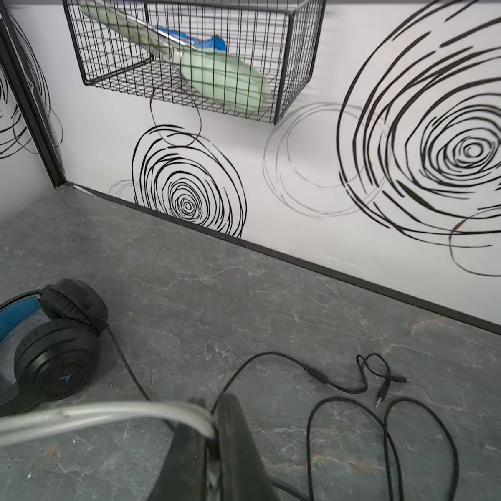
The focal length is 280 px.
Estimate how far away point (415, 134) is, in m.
0.389
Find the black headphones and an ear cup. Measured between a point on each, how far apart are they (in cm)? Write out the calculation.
Black headphones: pixel (56, 355), depth ≈ 34.0 cm
Ear cup: pixel (70, 299), depth ≈ 39.2 cm
Difference in the image plane ≈ 5.6 cm
Depth difference = 39.2 - 34.0 = 5.2 cm
Straight-line distance = √(difference in the image plane² + depth difference²) = √(5.6² + 5.2²) = 7.6 cm
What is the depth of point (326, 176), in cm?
48.3
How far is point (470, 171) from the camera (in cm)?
38.1
